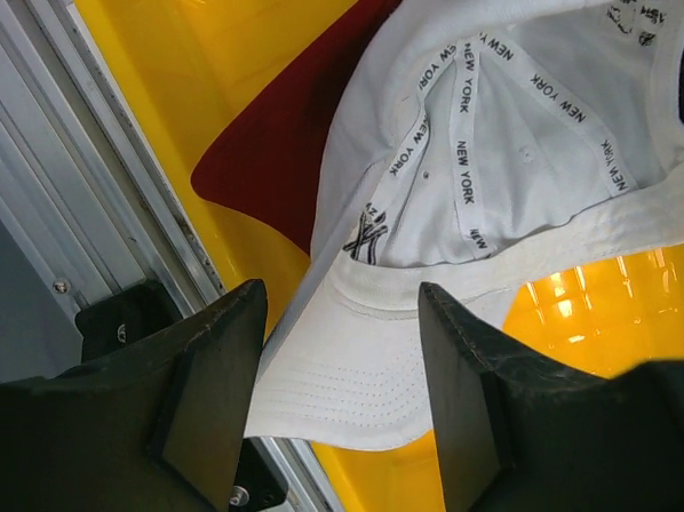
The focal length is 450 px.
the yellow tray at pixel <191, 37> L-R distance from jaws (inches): left: 3
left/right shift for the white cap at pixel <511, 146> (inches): right: 3
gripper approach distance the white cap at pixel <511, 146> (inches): 4
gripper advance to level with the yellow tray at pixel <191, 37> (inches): 6
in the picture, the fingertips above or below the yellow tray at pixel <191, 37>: below
